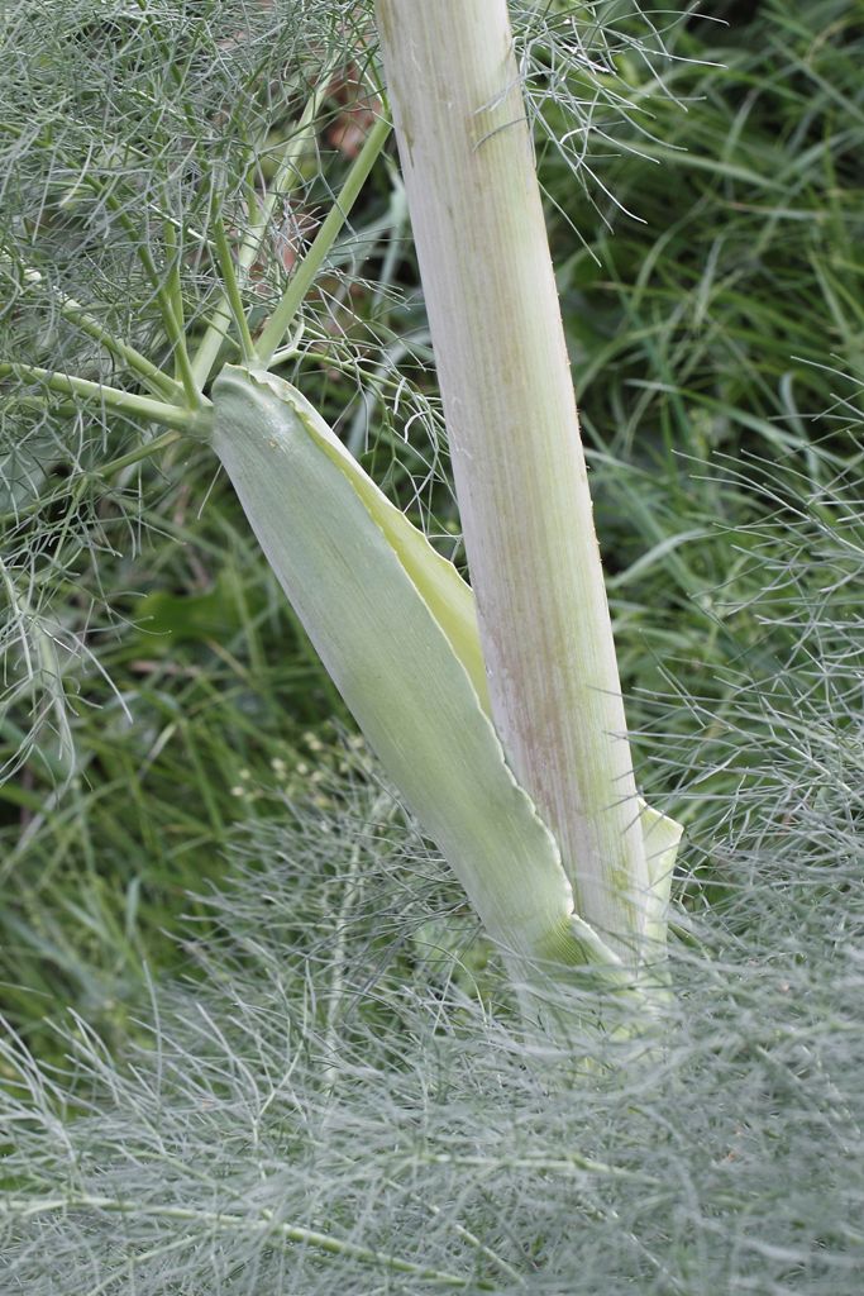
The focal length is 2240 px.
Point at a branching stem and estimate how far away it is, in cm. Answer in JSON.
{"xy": [320, 244], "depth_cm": 44.2}
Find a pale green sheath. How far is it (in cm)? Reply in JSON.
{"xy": [404, 662], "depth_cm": 43.2}
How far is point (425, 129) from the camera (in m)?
0.412
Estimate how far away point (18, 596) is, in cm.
45.5
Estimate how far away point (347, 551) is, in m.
0.434
